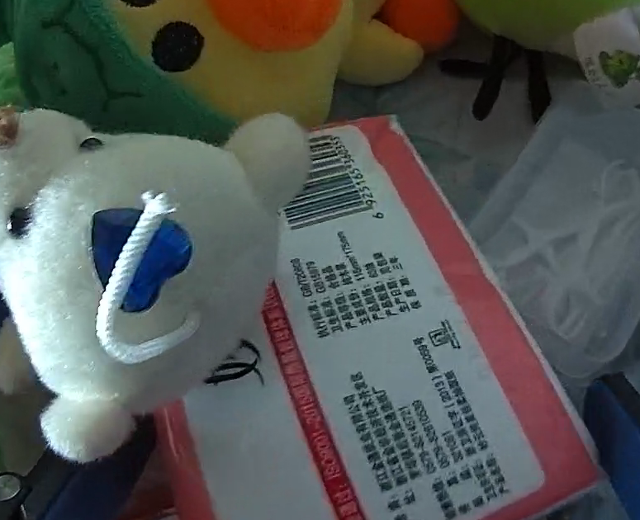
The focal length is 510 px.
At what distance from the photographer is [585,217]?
15.5 cm

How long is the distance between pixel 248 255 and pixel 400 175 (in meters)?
0.063

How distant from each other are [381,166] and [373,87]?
8.7cm

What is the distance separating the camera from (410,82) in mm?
198

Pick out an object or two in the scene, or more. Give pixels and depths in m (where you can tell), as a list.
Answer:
- clear plastic box [584,225]
- pink-edged tissue pack [378,350]: 0.095 m
- small white bear plush [122,252]: 0.063 m

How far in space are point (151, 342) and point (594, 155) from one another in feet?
0.509

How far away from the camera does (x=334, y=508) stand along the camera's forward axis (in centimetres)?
7.8

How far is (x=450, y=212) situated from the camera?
0.395ft

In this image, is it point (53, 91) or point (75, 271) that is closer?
point (75, 271)

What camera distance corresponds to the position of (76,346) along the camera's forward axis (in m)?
0.067

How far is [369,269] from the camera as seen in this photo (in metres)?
0.106

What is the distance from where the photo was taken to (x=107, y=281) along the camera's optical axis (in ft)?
0.211

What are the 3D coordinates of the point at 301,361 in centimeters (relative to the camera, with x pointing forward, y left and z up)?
(9.3, 0.4, -1.9)

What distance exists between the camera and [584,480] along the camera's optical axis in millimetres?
85

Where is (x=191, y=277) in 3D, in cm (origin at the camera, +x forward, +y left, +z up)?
(6.8, 1.8, -0.3)

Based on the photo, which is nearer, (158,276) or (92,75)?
(158,276)

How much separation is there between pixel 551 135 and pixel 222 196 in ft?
0.455

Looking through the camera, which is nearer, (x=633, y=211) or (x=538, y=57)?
(x=633, y=211)
